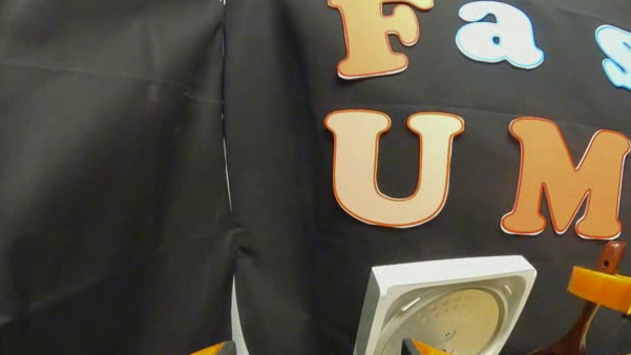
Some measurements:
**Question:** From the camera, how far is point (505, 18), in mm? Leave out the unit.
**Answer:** 667

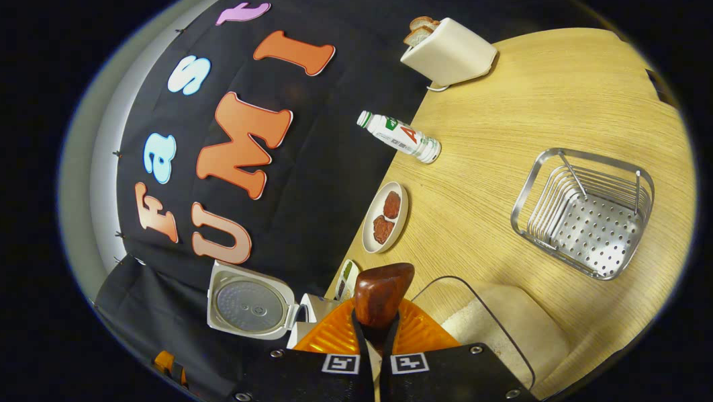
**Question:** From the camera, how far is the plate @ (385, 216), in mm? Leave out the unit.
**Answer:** 566

